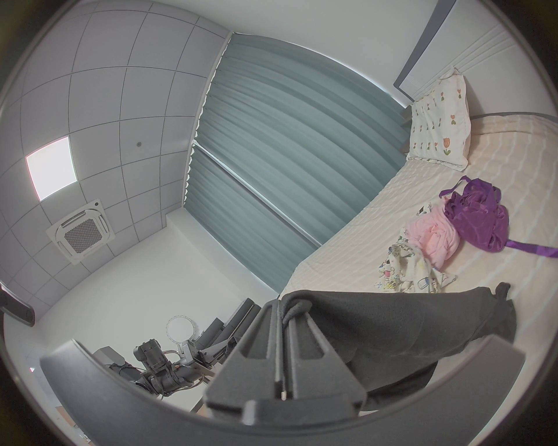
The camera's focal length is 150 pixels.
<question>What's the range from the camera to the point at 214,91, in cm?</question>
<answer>159 centimetres</answer>
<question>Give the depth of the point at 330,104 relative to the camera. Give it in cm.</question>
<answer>120 centimetres</answer>
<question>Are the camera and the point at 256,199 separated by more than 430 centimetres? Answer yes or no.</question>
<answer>no</answer>
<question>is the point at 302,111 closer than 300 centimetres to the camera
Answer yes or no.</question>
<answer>yes</answer>
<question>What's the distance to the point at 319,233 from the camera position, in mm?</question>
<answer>1909 millimetres</answer>
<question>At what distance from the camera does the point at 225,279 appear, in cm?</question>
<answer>266 centimetres</answer>
